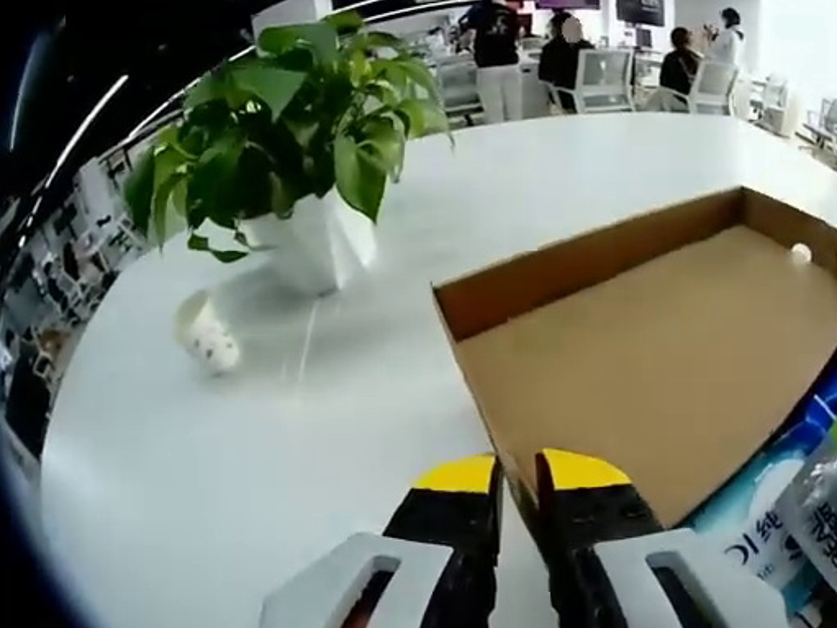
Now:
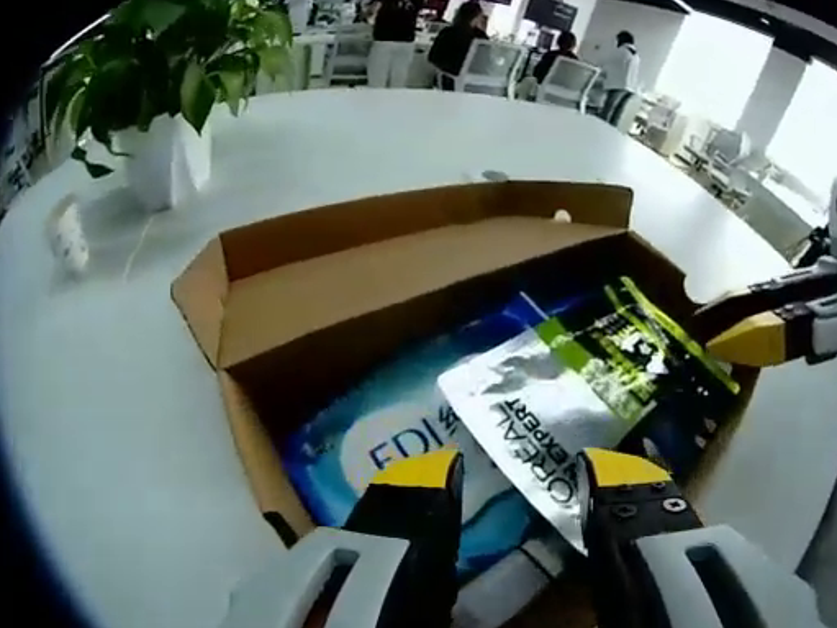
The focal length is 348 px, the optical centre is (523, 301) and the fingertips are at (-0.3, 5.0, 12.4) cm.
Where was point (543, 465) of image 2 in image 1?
out of view
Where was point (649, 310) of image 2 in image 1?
out of view
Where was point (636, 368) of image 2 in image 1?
out of view
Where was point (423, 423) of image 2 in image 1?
[744, 538]
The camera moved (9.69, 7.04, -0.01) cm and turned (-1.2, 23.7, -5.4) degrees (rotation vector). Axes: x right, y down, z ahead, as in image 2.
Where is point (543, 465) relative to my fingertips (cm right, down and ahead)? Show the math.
Same point in image 1: out of view, so can't triangulate
Estimated depth ≈ 14.2 cm
Right of the camera ≈ 0.9 cm
Down from the camera ≈ 7.3 cm
Offset = (right, down, depth) - fingertips = (0.9, 7.3, 14.2) - (-0.3, 5.0, 12.4) = (1.2, 2.3, 1.8) cm
Would the fingertips close on that exact spot? no
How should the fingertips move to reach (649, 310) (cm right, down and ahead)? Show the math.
Same point in image 1: out of view, so can't triangulate
Estimated depth ≈ 23.0 cm
Right of the camera ≈ 8.7 cm
Down from the camera ≈ 0.7 cm
Offset = (right, down, depth) - fingertips = (8.7, 0.7, 23.0) - (-0.3, 5.0, 12.4) = (9.0, -4.3, 10.6) cm
Would the fingertips close on that exact spot? no
